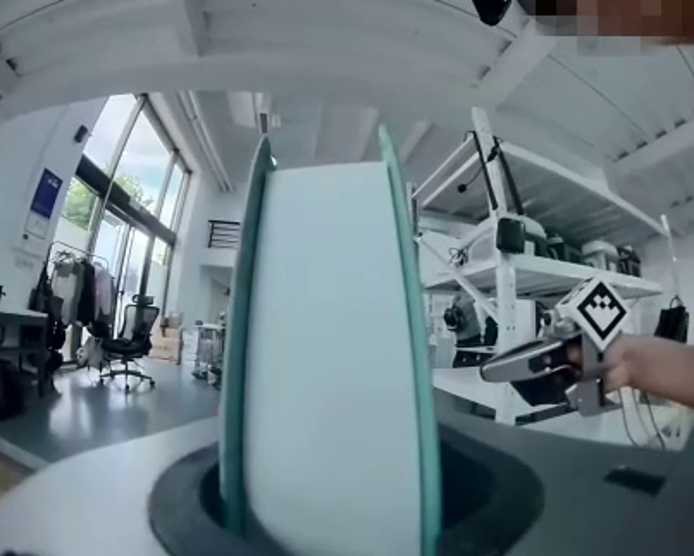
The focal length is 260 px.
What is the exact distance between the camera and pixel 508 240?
2.202 ft

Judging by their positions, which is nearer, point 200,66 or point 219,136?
point 200,66

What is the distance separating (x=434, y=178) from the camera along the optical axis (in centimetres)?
116.8

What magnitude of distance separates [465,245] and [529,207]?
0.475 metres

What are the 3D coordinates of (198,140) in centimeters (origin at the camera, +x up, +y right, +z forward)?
(323.3, -346.2, 512.0)

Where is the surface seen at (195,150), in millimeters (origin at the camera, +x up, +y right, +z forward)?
(3014, -3572, 5200)

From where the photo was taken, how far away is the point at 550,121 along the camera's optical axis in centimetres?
169.6

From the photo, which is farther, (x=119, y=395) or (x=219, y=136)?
(x=219, y=136)

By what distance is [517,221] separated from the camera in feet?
2.247

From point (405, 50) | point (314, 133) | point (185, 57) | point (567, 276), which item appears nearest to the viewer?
point (567, 276)

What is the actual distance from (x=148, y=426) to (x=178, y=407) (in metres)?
0.572

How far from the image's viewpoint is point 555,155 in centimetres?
177.7

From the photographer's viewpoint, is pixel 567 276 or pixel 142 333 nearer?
pixel 567 276

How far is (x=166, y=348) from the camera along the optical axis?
4238mm

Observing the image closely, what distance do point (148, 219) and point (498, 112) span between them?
568.8 cm

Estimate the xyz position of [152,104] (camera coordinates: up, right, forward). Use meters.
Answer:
(3.256, -3.629, 3.570)

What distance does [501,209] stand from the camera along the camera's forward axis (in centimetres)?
72.1

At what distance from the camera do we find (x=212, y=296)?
293.84 inches

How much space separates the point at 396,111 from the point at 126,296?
198.64 inches

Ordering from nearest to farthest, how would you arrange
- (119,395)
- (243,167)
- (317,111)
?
(119,395) < (317,111) < (243,167)

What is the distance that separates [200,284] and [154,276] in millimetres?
1802

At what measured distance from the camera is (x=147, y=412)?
1930mm

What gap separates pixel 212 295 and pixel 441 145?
7905 millimetres
